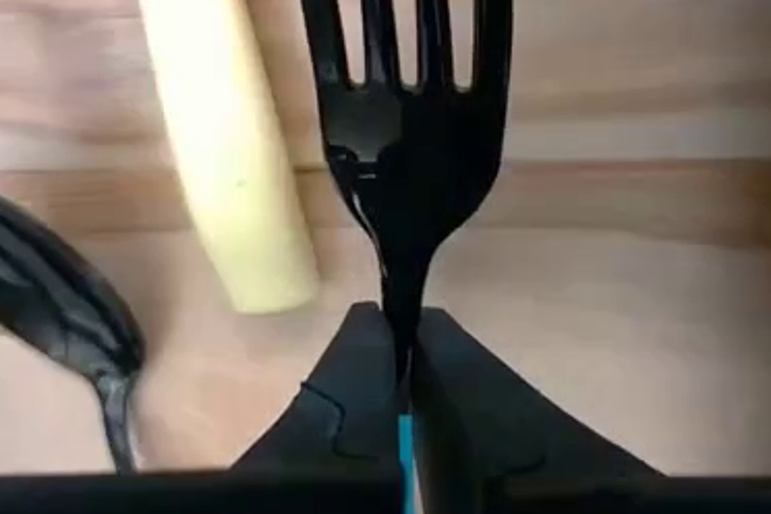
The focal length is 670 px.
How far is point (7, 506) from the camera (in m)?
0.03
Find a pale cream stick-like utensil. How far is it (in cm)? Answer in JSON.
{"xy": [210, 75], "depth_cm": 11.3}
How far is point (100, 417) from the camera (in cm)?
17.3
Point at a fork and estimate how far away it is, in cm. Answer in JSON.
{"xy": [409, 158], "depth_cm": 9.3}
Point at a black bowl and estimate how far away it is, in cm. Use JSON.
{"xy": [23, 270], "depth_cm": 13.8}
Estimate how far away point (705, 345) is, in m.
0.12
